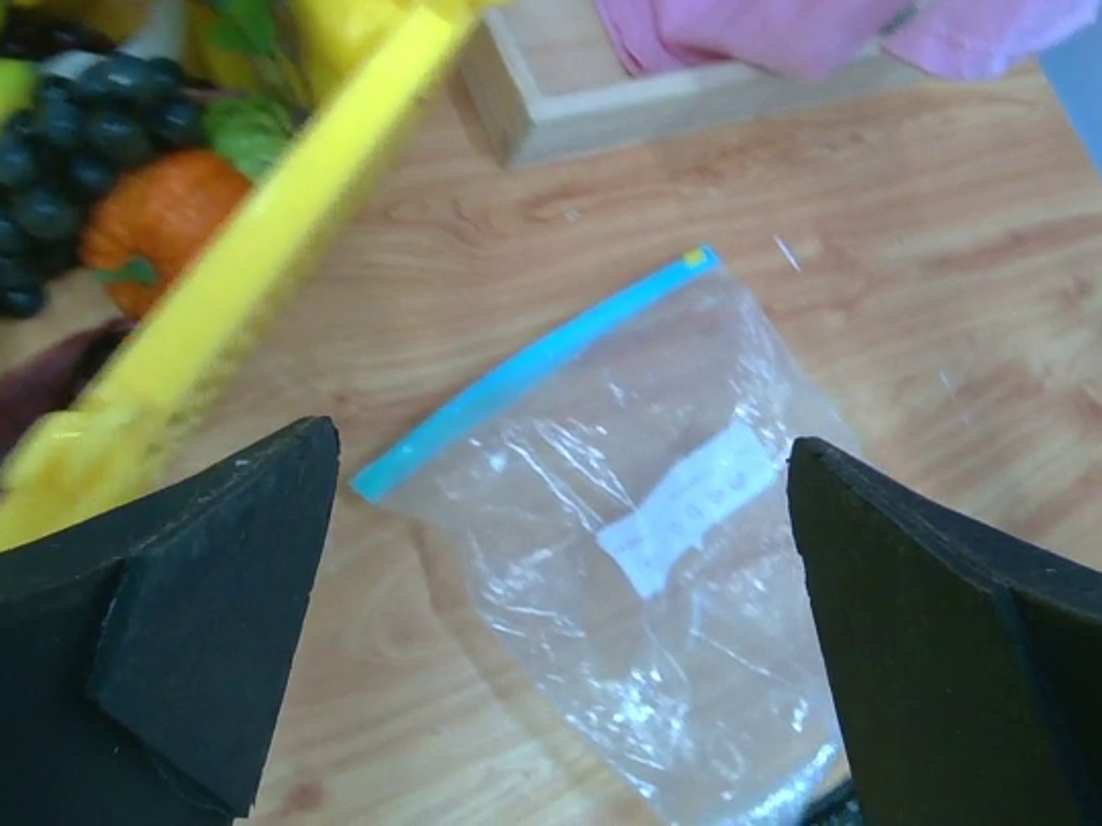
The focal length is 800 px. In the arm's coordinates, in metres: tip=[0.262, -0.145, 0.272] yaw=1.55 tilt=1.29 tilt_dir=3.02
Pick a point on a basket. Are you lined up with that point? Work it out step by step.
Basket: pixel (92, 457)
Spot straight below the gripper: (370, 580)
Offset right in the image ~ -0.080 m
Offset up in the image ~ -0.008 m (measured in the arm's xy plane; from this camera angle, the point appears above the landing spot)
Image right, in the arm's axes = (cos(yaw), sin(yaw)) = (cos(1.55), sin(1.55)) = (0.021, 1.000)
Image up, in the arm's axes = (-sin(yaw), cos(yaw)) = (-1.000, 0.021)
Move = offset right * image right + offset up * image up = -0.080 * (0.021, 1.000) + (-0.008) * (-1.000, 0.021) = (0.006, -0.080) m
Target = tip + move = (0.262, -0.145) + (0.006, -0.080) = (0.268, -0.225) m
Distance to move = sqrt(0.006**2 + (-0.080)**2) = 0.080 m
Lined up (within 0.02 m)? 0.080 >= 0.02, so no
